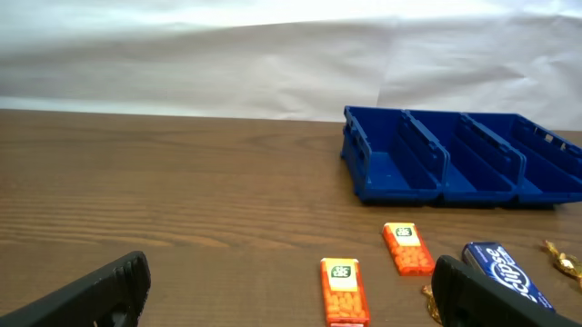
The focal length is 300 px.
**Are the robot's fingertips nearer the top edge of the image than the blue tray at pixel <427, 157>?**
no

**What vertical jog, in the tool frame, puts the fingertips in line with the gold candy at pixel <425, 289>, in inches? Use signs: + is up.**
-6.6

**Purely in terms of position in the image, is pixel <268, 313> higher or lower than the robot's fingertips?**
lower

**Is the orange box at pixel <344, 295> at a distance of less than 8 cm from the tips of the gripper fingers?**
no

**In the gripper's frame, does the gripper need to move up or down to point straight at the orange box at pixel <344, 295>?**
down

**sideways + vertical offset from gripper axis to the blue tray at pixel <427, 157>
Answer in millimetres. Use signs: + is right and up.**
[173, -94]

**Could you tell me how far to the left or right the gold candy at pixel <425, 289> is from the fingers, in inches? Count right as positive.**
5.2

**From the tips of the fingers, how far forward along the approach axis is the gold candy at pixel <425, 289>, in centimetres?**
14.3

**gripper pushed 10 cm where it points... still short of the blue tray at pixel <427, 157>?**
yes

